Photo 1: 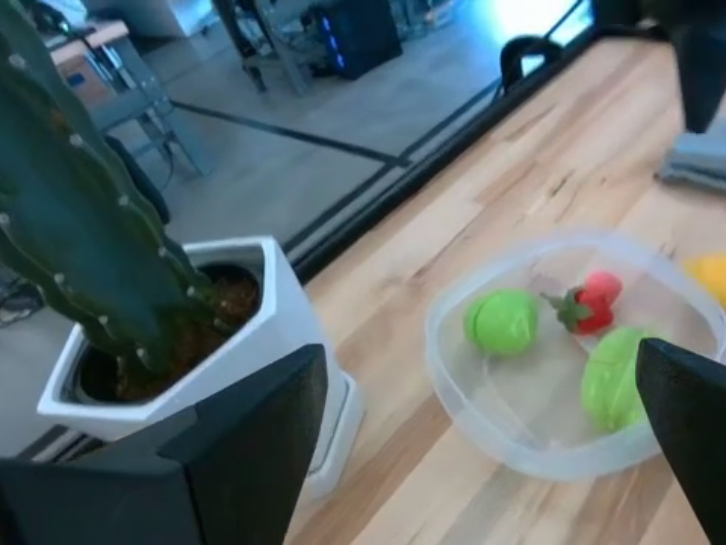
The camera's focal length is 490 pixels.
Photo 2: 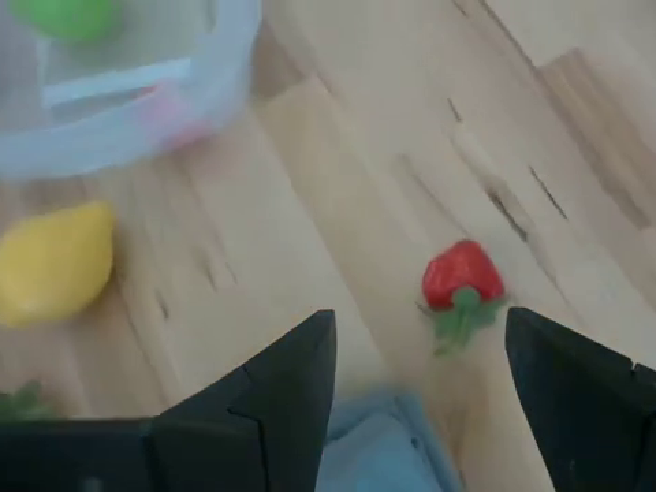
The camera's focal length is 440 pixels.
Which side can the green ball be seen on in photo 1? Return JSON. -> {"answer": "right"}
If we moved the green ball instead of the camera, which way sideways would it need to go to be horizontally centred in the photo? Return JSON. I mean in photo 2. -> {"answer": "right"}
